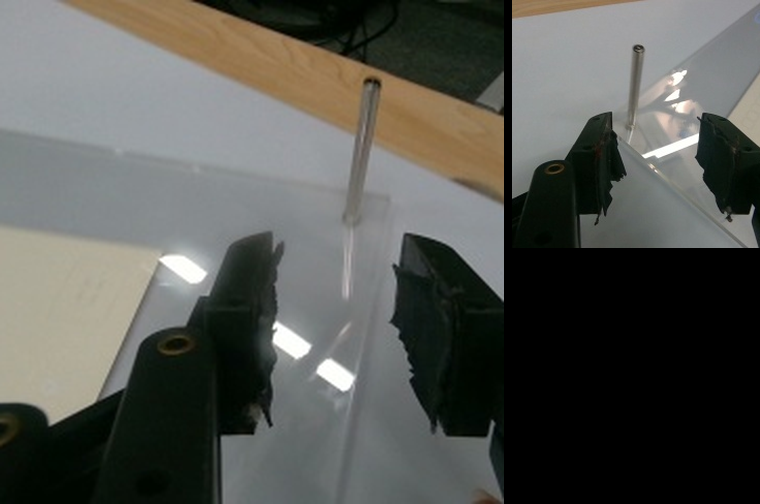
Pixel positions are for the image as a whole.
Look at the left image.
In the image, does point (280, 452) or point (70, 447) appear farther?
point (280, 452)

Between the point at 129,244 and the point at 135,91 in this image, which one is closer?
the point at 129,244

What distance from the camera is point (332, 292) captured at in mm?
178

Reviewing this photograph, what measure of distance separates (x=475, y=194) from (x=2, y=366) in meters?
0.206

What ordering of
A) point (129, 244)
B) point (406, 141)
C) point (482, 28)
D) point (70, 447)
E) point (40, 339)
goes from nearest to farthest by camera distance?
1. point (70, 447)
2. point (40, 339)
3. point (129, 244)
4. point (406, 141)
5. point (482, 28)

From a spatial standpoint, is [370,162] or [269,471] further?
[370,162]

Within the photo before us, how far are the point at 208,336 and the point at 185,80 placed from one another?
8.99 inches

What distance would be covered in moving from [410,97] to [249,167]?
0.414 ft

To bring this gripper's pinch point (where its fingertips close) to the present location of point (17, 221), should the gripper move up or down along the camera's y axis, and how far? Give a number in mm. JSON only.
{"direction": "up", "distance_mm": 22}

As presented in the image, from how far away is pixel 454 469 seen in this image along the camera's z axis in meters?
0.137

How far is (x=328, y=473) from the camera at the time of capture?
0.140 meters

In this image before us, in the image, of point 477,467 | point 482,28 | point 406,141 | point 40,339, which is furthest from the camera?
point 482,28

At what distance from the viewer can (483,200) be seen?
0.647 feet

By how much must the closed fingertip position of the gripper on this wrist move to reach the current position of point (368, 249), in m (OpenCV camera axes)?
(0.031, -0.010, 0.077)

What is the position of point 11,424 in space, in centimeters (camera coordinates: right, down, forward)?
(-3.2, 2.3, 6.3)

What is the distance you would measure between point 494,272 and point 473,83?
1336 millimetres

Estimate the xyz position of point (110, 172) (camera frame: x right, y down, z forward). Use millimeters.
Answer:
(-69, -39, 230)

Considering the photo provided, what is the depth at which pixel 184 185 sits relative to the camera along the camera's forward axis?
8.67 inches

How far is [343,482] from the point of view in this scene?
5.44 inches

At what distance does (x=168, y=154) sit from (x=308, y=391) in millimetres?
139

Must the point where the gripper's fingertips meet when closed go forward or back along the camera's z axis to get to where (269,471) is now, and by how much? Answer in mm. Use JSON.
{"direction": "forward", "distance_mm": 31}

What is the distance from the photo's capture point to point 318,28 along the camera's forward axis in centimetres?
147.3

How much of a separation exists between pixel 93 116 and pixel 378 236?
0.558 feet

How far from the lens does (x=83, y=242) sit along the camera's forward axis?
0.671ft

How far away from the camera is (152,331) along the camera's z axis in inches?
6.90

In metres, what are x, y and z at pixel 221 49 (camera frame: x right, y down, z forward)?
(-0.021, -0.144, 0.326)

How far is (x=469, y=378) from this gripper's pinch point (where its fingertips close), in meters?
0.043
